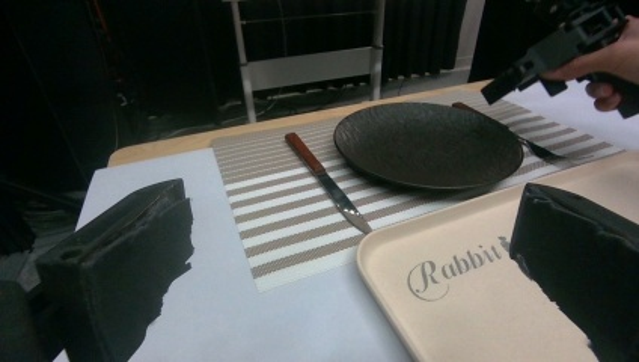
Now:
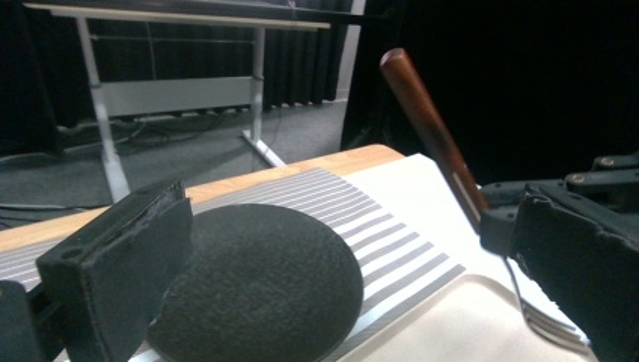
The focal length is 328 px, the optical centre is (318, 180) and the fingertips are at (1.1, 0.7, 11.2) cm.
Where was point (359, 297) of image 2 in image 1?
[520, 158]
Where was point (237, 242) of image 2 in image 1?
[402, 126]
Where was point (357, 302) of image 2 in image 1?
[519, 161]
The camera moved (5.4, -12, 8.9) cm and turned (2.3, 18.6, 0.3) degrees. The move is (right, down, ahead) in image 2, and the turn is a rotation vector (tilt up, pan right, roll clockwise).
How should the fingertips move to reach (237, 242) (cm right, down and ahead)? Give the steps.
In image 1: (402, 126)
Lens distortion: small
With the camera's turn undone = (402, 126) rotated by (-2.3, -18.6, -0.3) degrees = (293, 141)
Shift in y = 141 - 242 = -101 px
Pixels from centre = 141 - 180 = -39 px
Depth = (focal length * move down - pixels from centre * move ahead) / shift = (328 * (-12) - (-39) * 8.9) / (-101) = (-3936 - (-347.1)) / (-101) = -3588.9 / (-101) = 35.5 cm
Right of the camera = (x - centre x) * depth / focal length = (237 - 318) * 35.5 / 328 = -8.8 cm
Down from the camera = (y - centre y) * depth / focal length = (242 - 180) * 35.5 / 328 = 6.7 cm
From the fingertips = (right, down, depth) - fingertips = (-8.8, 6.7, 35.5) - (1.1, 0.7, 11.2) = (-9.9, 6.0, 24.3) cm
Between the fingers? no
